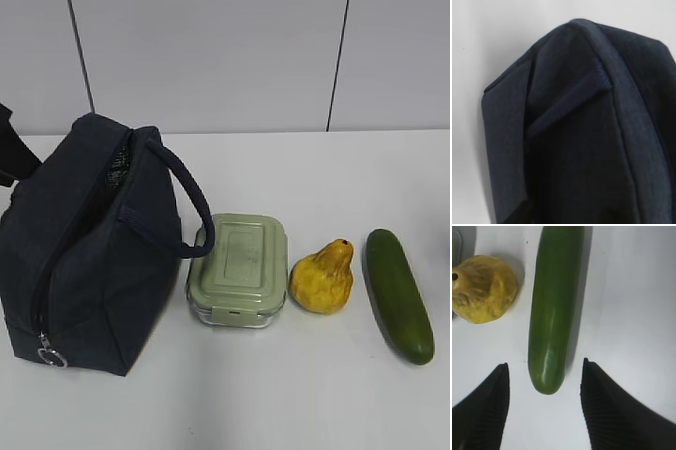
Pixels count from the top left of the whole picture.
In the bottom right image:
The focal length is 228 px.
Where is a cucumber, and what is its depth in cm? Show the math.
Location: (553, 305)
Endpoints: (531, 306), (573, 311)
Span in pixels = √((573 - 531)² + (311 - 306)²) = 42 px
Real span ≈ 4.0 cm
Distance from the camera = focal length × real span / span in pixels = 228 × 4.0 / 42 = 21.7 cm
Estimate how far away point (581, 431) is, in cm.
24.1
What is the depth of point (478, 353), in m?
0.29
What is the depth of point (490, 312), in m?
0.23
